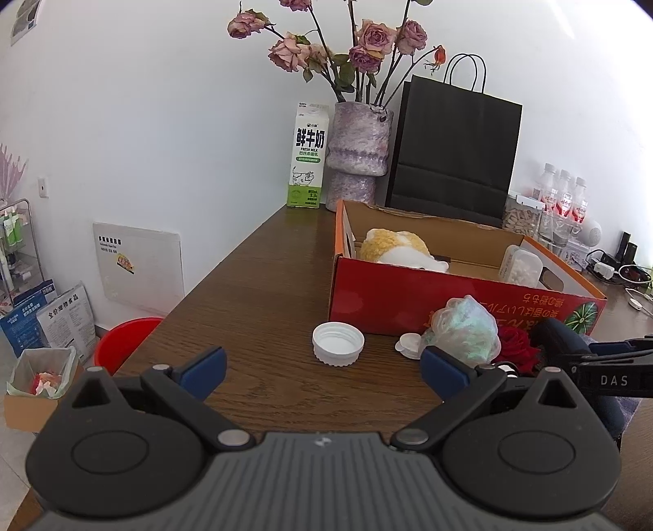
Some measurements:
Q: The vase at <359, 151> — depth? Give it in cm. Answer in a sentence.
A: Looking through the camera, the vase at <359, 151> is about 56.9 centimeters away.
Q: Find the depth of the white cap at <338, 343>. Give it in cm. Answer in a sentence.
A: The white cap at <338, 343> lies at roughly 23.2 centimeters from the camera.
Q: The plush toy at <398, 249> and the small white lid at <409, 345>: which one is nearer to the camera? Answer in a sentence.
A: Of the two, the plush toy at <398, 249> and the small white lid at <409, 345>, the one nearest the camera is the small white lid.
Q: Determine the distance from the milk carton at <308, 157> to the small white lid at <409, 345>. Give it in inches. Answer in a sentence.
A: Going straight from the milk carton at <308, 157> to the small white lid at <409, 345> covers 19.3 inches.
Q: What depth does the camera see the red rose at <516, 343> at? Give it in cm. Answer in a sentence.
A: From where the picture was taken, the red rose at <516, 343> is about 21.9 centimeters away.
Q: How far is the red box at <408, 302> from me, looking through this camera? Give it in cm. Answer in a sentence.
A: From the viewpoint of this photo, the red box at <408, 302> is 25.2 centimeters away.
